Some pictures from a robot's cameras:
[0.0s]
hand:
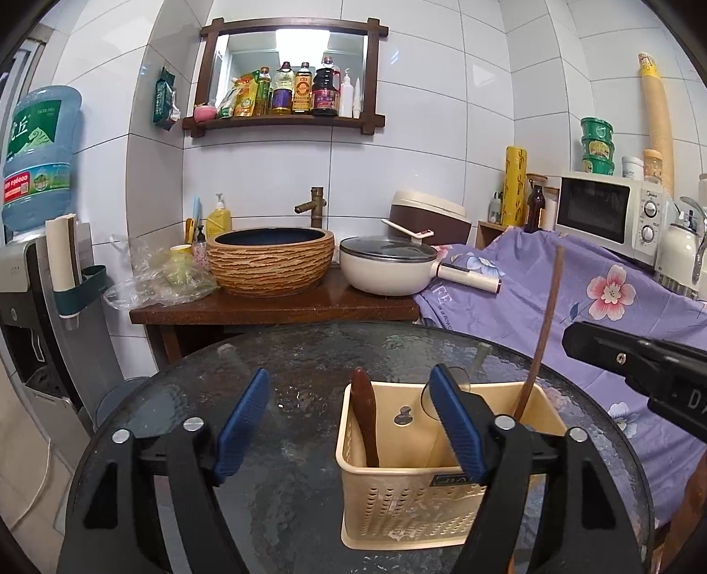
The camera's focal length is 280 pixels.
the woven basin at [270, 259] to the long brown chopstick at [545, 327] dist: 58.9 centimetres
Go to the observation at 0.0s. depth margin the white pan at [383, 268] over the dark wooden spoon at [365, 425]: 51.8 centimetres
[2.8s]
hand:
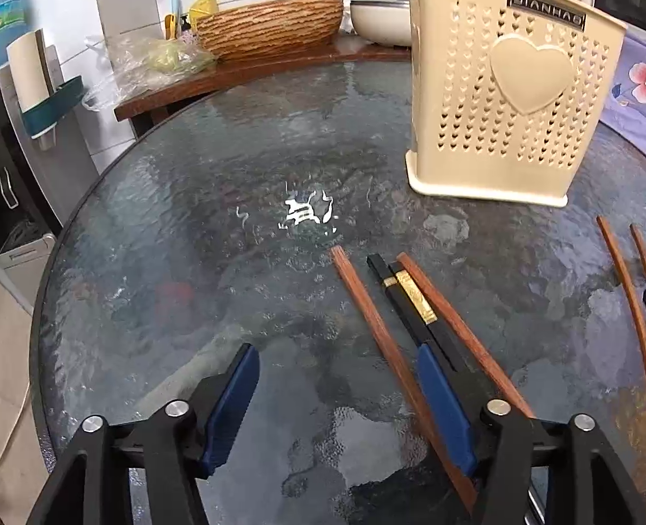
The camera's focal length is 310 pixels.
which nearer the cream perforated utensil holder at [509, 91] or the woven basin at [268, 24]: the cream perforated utensil holder
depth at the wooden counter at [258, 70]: 57.4 centimetres
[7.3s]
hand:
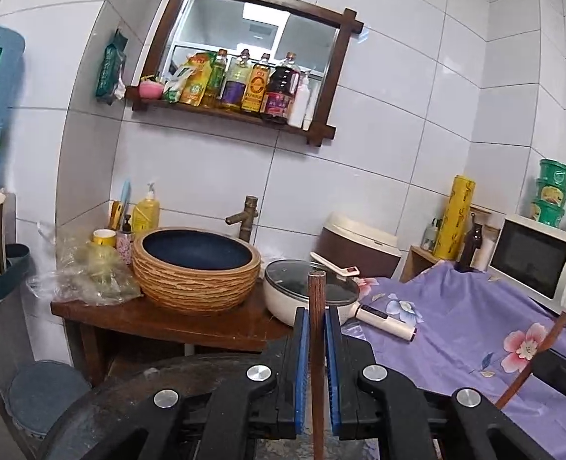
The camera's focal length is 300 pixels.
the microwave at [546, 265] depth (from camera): 68.3 centimetres
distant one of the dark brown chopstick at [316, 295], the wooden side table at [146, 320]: the wooden side table
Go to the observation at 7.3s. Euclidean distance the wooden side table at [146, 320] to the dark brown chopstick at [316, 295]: 71.2 centimetres
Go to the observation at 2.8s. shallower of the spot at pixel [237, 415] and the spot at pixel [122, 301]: the spot at pixel [237, 415]
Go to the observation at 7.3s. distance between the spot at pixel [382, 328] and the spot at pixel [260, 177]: 67.4 centimetres
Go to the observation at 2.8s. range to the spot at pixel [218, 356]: 14.4 centimetres
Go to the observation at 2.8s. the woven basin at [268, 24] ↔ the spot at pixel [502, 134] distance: 61.1 centimetres
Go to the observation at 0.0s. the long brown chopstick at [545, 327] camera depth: 16.8 centimetres
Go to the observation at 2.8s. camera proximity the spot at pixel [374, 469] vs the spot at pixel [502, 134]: the spot at pixel [374, 469]
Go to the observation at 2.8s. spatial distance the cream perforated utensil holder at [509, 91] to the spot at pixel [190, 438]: 21.6 centimetres
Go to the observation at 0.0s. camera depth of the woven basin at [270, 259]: 63.8 centimetres
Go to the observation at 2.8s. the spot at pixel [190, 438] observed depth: 6.4 centimetres
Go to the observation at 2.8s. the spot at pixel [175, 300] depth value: 17.1 centimetres
